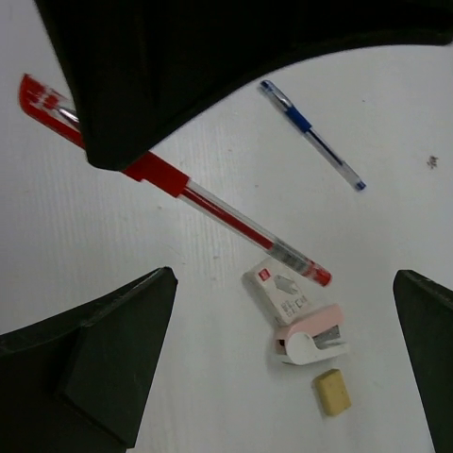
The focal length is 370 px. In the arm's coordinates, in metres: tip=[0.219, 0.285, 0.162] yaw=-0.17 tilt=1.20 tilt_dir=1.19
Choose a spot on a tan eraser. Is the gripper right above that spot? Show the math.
Tan eraser: pixel (331, 392)
Going straight down, the gripper lands at: (186, 304)
Error right in the picture ≈ 0.123 m
Error up in the picture ≈ -0.069 m
Picture right, in the arm's axes = (cos(yaw), sin(yaw)) = (cos(-0.17), sin(-0.17)) = (0.986, -0.169)
Picture up, in the arm's axes = (-sin(yaw), cos(yaw)) = (0.169, 0.986)
Move = error right × picture right + error up × picture up = 0.123 × (0.986, -0.169) + (-0.069) × (0.169, 0.986) = (0.110, -0.089) m
Goal = tip + move = (0.219, 0.285) + (0.110, -0.089) = (0.329, 0.196) m
Length of the move = √(0.110² + (-0.089)²) = 0.141 m
Lined up (within 0.02 m)? 0.141 ≥ 0.02, so no
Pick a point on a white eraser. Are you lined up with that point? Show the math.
White eraser: pixel (278, 287)
Going straight down, the gripper lands at: (186, 304)
Error right in the picture ≈ 0.071 m
Error up in the picture ≈ 0.015 m
Picture right, in the arm's axes = (cos(yaw), sin(yaw)) = (cos(-0.17), sin(-0.17)) = (0.986, -0.169)
Picture up, in the arm's axes = (-sin(yaw), cos(yaw)) = (0.169, 0.986)
Move = error right × picture right + error up × picture up = 0.071 × (0.986, -0.169) + 0.015 × (0.169, 0.986) = (0.073, 0.003) m
Goal = tip + move = (0.219, 0.285) + (0.073, 0.003) = (0.292, 0.288) m
Length of the move = √(0.073² + 0.003²) = 0.073 m
Lined up (within 0.02 m)? 0.073 ≥ 0.02, so no
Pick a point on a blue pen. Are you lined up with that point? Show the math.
Blue pen: pixel (313, 137)
Going straight down, the gripper lands at: (186, 304)
Error right in the picture ≈ 0.115 m
Error up in the picture ≈ 0.170 m
Picture right, in the arm's axes = (cos(yaw), sin(yaw)) = (cos(-0.17), sin(-0.17)) = (0.986, -0.169)
Picture up, in the arm's axes = (-sin(yaw), cos(yaw)) = (0.169, 0.986)
Move = error right × picture right + error up × picture up = 0.115 × (0.986, -0.169) + 0.170 × (0.169, 0.986) = (0.142, 0.148) m
Goal = tip + move = (0.219, 0.285) + (0.142, 0.148) = (0.361, 0.433) m
Length of the move = √(0.142² + 0.148²) = 0.205 m
Lined up (within 0.02 m)? 0.205 ≥ 0.02, so no
